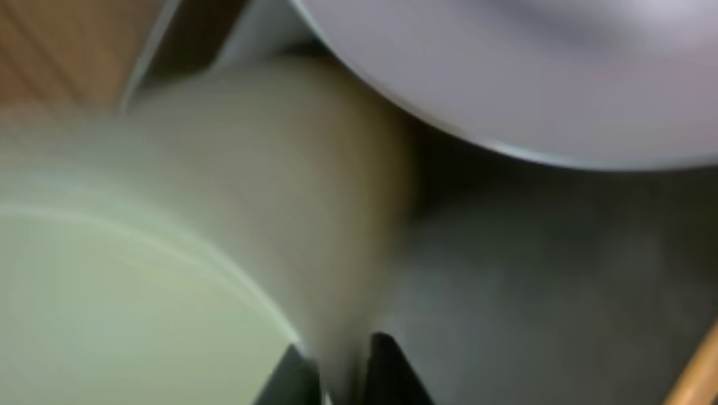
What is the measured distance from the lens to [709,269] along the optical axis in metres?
0.140

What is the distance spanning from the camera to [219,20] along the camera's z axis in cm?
16.2

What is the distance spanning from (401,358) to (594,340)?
0.276 ft

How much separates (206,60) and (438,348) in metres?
0.098

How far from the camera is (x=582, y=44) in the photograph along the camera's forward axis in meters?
0.132

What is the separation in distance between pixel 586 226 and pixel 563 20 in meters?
0.046

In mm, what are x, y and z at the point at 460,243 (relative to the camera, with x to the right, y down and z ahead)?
(25, 10, 160)

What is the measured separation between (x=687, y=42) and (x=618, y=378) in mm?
78

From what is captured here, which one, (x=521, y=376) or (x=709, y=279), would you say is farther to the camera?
(x=521, y=376)

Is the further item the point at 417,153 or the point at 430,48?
the point at 417,153

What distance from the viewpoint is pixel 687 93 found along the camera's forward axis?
0.102m

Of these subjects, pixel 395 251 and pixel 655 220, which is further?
pixel 395 251

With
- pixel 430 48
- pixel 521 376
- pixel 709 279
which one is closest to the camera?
pixel 430 48

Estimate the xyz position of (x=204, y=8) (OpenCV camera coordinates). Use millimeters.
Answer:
(-39, -49, 158)

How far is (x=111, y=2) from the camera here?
181 mm

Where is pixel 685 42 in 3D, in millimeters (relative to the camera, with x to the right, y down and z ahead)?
(65, -32, 128)

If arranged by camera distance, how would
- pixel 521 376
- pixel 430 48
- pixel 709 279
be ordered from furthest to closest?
pixel 521 376 > pixel 709 279 > pixel 430 48

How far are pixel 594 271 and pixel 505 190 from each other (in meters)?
0.027

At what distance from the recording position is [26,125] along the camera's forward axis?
0.688ft

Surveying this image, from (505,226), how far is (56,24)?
5.81 inches

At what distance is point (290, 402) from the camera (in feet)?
0.243

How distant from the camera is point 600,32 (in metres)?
0.133

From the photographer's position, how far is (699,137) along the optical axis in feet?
0.306
